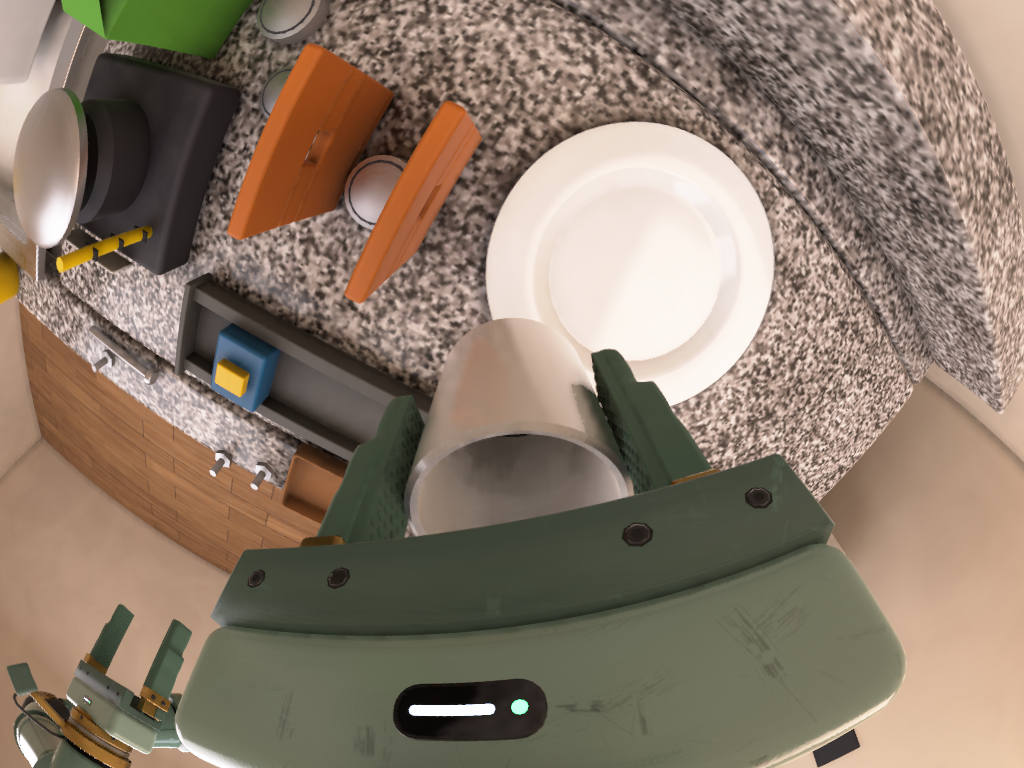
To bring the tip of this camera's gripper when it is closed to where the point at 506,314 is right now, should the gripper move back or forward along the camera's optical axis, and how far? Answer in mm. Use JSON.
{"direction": "forward", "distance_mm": 175}

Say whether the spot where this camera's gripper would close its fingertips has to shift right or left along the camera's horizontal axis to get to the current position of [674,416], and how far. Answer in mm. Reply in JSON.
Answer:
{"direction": "right", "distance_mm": 45}

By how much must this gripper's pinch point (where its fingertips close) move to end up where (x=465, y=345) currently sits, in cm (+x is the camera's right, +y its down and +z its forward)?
(-1.6, -2.0, 0.9)

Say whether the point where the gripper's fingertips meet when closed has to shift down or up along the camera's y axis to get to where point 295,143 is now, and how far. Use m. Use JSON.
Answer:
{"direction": "up", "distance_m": 0.133}

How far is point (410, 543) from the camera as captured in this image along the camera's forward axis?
0.07 m

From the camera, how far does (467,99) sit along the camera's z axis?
256 mm

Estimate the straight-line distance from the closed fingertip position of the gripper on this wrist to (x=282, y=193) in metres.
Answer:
0.18

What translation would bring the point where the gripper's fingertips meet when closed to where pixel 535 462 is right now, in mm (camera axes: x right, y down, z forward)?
(13, 31, 30)

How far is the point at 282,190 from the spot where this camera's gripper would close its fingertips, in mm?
176

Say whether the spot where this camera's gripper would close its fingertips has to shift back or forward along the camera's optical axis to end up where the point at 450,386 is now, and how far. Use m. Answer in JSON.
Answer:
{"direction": "back", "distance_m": 0.018}

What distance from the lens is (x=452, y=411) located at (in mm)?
116

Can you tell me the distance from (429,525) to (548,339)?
82 mm

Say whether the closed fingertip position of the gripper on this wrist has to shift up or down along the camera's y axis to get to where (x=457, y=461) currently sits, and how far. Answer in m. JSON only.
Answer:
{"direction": "down", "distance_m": 0.028}

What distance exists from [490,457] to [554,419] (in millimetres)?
87

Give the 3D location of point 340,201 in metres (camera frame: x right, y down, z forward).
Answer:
(-0.142, -0.151, 0.292)

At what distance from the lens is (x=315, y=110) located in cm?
16.4

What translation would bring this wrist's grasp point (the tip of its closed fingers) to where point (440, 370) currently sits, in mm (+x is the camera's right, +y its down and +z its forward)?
(-64, -17, 218)

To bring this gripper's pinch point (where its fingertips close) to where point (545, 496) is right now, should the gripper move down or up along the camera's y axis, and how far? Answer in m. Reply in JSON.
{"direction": "down", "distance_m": 0.042}

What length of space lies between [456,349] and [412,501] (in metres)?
0.07

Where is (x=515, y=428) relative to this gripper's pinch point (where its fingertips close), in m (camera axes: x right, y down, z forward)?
(0.003, 0.007, -0.052)
